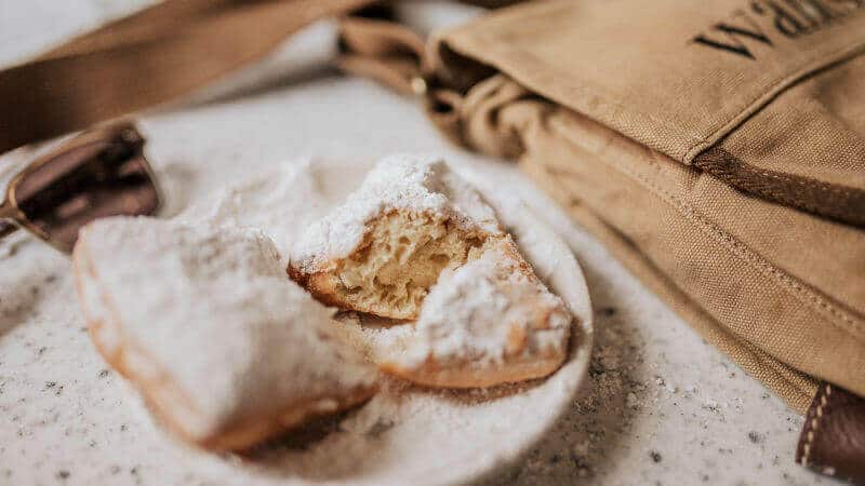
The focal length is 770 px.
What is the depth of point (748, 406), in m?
0.21
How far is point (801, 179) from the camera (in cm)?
20.1
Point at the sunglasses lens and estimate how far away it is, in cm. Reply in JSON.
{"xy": [87, 186], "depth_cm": 28.8}
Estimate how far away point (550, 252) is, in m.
0.23
